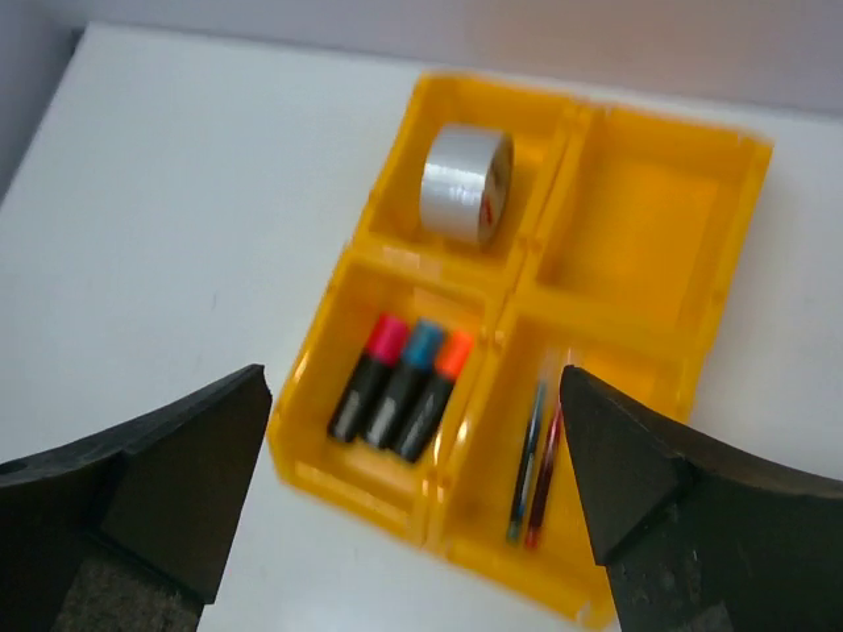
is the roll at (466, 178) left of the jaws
no
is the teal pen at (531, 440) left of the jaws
no
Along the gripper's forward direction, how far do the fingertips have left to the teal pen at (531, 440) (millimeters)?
about 89 mm
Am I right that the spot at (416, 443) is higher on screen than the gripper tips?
no
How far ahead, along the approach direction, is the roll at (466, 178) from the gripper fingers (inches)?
about 8.7 in
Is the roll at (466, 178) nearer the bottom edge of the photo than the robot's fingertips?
no
